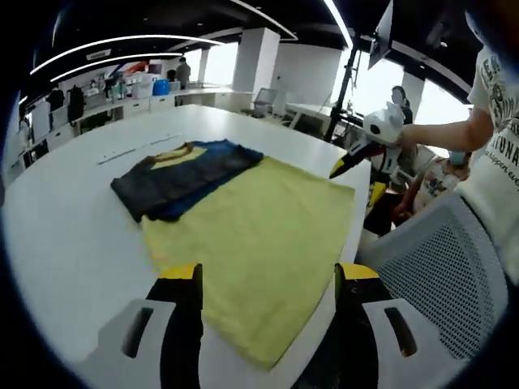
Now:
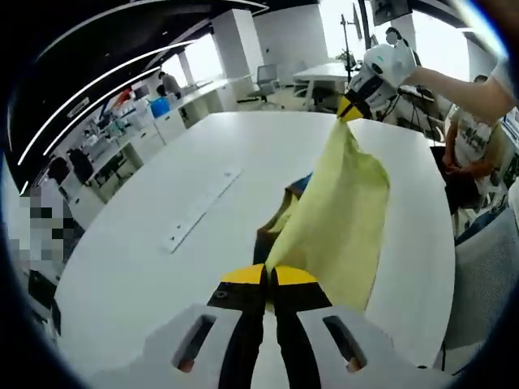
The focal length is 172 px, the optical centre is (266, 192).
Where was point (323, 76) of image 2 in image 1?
[311, 111]
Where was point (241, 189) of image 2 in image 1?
[168, 142]
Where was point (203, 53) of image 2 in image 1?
[224, 58]
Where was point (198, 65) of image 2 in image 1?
[213, 67]
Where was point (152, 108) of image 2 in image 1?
[155, 85]
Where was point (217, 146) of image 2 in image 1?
[177, 120]
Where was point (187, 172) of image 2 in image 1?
[145, 128]
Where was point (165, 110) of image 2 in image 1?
[164, 93]
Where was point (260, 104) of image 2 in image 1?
hidden
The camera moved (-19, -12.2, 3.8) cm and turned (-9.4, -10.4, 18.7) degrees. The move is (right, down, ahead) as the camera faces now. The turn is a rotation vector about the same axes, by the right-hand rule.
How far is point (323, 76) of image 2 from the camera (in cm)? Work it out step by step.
Match in image 1: (311, 111)
Lens distortion: too large to triangulate
Depth by eye ≈ 160.3 cm
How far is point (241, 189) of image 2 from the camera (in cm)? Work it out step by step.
Match in image 1: (168, 142)
Lens distortion: too large to triangulate
Depth by eye ≈ 42.1 cm
